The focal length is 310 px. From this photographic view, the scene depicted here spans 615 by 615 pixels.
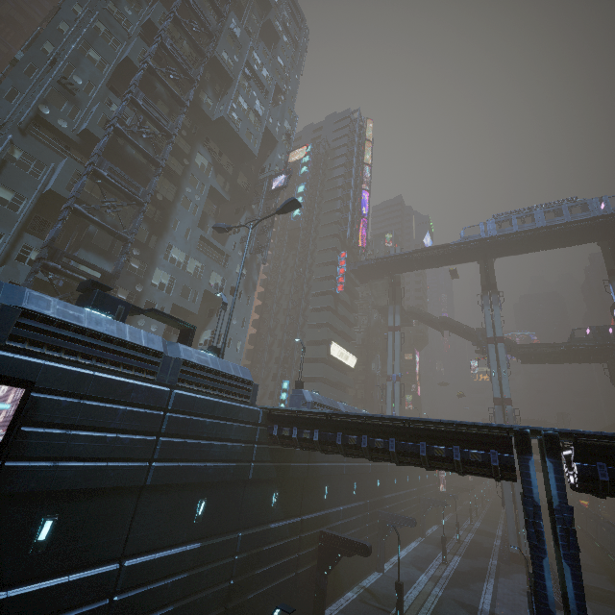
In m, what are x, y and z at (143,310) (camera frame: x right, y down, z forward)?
(-8.27, 0.17, 15.52)

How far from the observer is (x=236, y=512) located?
1562 centimetres

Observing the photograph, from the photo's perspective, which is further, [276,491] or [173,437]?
[276,491]

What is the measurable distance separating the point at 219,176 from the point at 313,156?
123ft

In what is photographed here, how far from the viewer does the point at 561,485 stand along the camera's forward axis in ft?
35.4

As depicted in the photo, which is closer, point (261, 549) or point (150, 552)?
point (150, 552)

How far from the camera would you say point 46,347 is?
390 inches

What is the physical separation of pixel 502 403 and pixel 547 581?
1539 inches

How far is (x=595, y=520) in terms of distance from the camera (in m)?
50.6

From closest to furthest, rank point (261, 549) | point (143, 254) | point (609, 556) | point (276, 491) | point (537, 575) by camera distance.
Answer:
1. point (537, 575)
2. point (261, 549)
3. point (276, 491)
4. point (143, 254)
5. point (609, 556)

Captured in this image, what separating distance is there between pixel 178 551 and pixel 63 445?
22.1 feet

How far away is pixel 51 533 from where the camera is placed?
30.4 feet

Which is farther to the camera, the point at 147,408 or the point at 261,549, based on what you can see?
the point at 261,549

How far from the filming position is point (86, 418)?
10.3 metres

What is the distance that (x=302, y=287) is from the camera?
57031mm

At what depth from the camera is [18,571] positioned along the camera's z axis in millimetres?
8672

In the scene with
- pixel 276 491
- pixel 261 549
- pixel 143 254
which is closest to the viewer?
pixel 261 549

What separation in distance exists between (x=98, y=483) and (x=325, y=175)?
217ft

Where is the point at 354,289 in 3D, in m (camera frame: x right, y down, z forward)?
(9.42, -3.59, 62.16)

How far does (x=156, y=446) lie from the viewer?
12.3 m

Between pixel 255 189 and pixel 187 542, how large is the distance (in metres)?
39.5

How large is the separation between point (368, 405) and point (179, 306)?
156ft

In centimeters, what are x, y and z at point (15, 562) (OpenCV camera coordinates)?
(-820, 717, 864)
